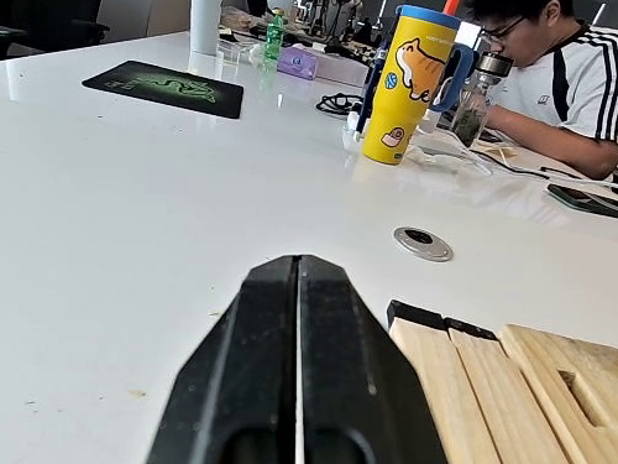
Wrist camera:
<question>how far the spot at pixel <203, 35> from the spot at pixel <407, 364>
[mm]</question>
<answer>1266 mm</answer>
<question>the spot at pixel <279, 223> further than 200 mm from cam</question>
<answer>yes</answer>
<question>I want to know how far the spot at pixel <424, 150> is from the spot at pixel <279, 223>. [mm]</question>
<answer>449 mm</answer>
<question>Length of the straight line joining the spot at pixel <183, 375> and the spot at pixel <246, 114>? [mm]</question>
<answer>654 mm</answer>
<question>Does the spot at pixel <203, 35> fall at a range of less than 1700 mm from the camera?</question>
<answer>yes</answer>
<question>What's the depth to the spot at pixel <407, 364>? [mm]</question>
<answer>65 mm</answer>
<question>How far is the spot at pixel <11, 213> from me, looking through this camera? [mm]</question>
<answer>260 mm</answer>
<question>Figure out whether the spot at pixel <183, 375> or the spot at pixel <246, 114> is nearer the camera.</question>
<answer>the spot at pixel <183, 375></answer>
